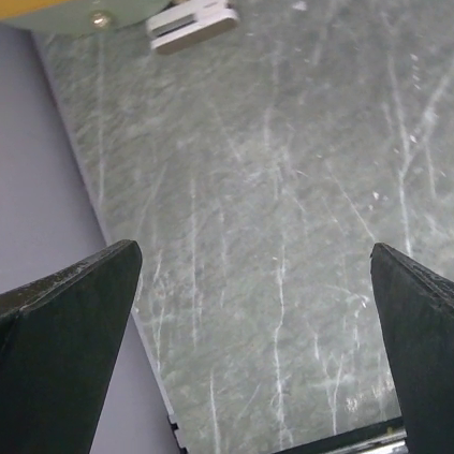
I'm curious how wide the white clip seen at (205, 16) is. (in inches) About 1.7 inches, judging by the image.
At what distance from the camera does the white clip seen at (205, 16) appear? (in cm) The white clip seen at (205, 16) sits about 45.9 centimetres away.
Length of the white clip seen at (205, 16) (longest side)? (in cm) 10.2 centimetres.
